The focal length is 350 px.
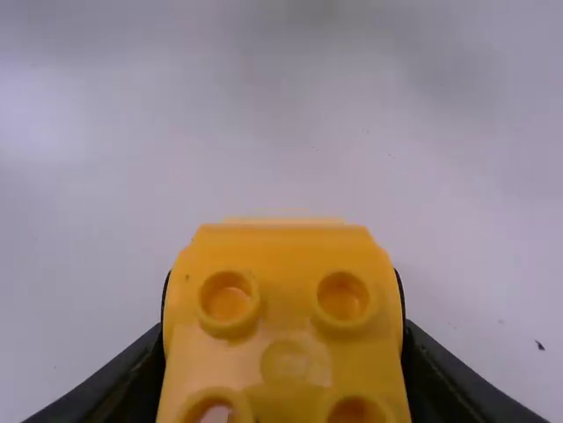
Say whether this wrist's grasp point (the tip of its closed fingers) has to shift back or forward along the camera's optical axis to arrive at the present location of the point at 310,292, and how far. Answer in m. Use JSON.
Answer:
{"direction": "back", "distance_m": 0.024}

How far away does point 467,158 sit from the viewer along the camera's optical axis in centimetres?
14.7

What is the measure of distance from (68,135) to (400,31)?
19.6 cm

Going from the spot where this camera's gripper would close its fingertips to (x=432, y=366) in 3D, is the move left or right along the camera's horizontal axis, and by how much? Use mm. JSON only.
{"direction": "right", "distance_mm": 29}

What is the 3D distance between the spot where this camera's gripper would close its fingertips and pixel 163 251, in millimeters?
56

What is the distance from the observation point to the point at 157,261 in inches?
4.73

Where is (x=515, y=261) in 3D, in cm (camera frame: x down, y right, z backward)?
(1.6, 8.1, -11.8)

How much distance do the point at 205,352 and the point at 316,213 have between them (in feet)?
0.246

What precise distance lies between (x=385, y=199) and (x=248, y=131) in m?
0.069

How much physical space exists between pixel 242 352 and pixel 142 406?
24mm

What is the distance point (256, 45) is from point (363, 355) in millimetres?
188

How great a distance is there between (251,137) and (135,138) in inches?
2.09

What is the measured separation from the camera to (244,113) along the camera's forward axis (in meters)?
0.167

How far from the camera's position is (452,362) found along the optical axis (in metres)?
0.068

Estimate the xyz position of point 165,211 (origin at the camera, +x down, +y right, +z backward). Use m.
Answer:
(-0.001, -0.045, -0.133)

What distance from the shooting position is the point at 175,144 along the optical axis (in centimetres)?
15.4

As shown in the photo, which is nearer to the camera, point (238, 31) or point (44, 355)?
point (44, 355)

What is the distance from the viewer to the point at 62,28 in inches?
8.58

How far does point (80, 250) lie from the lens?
0.123 m

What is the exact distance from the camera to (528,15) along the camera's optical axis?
221mm

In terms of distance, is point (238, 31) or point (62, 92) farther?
point (238, 31)

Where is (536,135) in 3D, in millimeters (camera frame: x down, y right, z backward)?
(-37, 115, -155)

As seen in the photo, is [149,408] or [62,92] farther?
[62,92]

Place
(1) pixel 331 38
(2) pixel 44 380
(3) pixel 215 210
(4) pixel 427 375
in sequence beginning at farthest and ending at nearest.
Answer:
(1) pixel 331 38, (3) pixel 215 210, (2) pixel 44 380, (4) pixel 427 375

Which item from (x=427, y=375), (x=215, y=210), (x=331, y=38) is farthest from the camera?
(x=331, y=38)

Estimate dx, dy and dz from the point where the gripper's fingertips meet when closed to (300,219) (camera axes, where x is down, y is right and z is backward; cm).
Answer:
(-3.3, 0.6, -3.5)

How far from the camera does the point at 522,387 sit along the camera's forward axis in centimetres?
9.6
